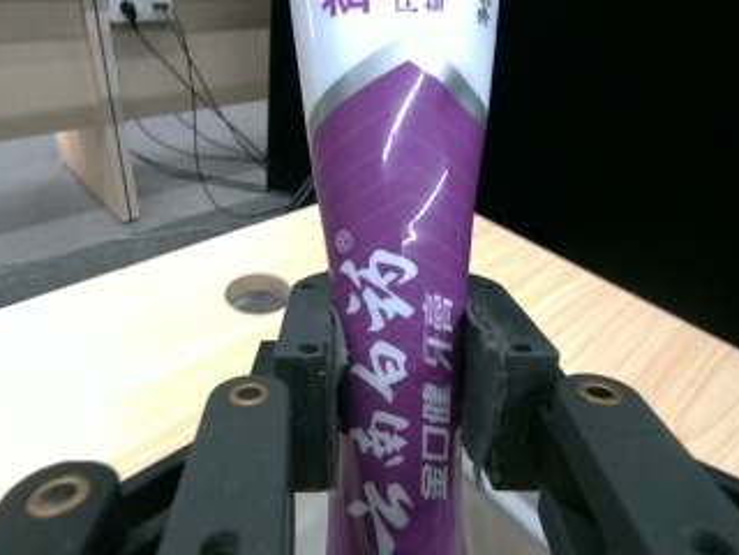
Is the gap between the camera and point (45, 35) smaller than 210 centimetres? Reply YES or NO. YES
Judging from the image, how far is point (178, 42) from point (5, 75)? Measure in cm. 45.4
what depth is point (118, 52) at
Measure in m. 1.339
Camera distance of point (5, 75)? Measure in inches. 47.5
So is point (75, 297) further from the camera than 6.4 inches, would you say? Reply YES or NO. YES
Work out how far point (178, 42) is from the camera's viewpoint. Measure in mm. 1434
